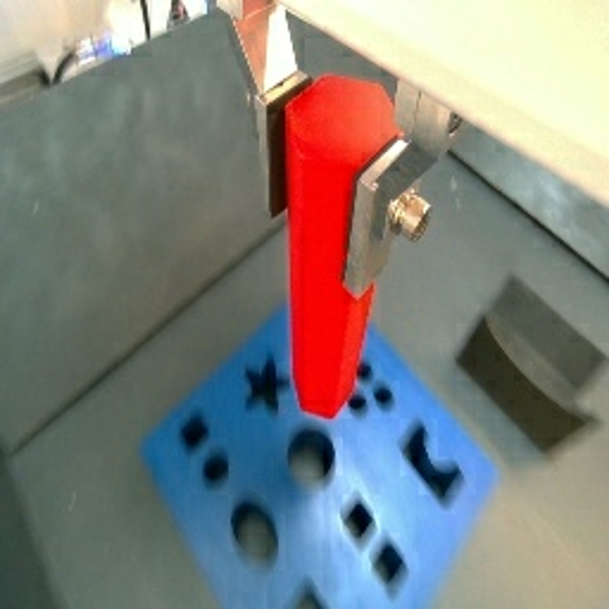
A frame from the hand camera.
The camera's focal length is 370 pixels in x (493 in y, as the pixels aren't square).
The camera is separated from pixel (572, 410) by 343 millimetres.
The straight-line distance between pixel (324, 434) and pixel (572, 410) is 231 millimetres.
Relative to the camera, pixel (324, 434) sits at a depth of 343 millimetres.
